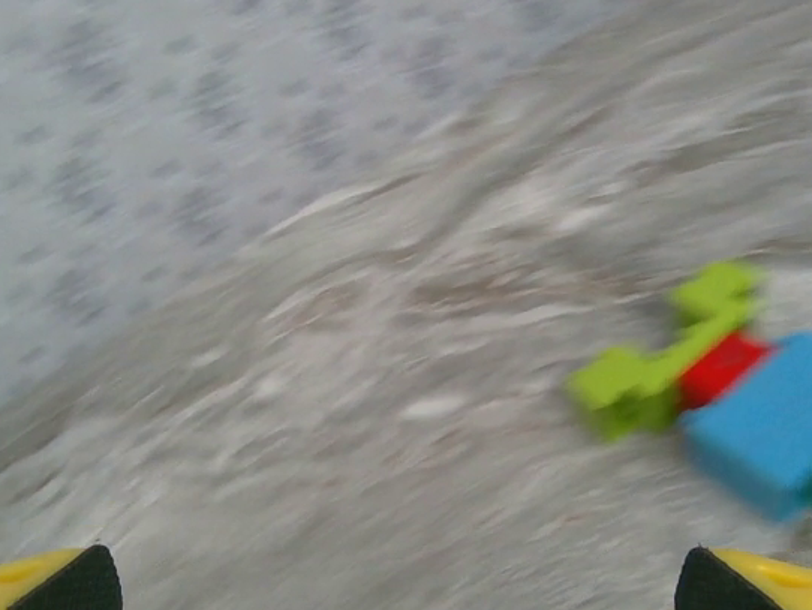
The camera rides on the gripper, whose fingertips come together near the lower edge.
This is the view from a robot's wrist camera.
Along the tool axis, the light blue lego brick sits beyond the tool tip by 10.8 cm.
In this image, the light blue lego brick sits on the gripper's right.
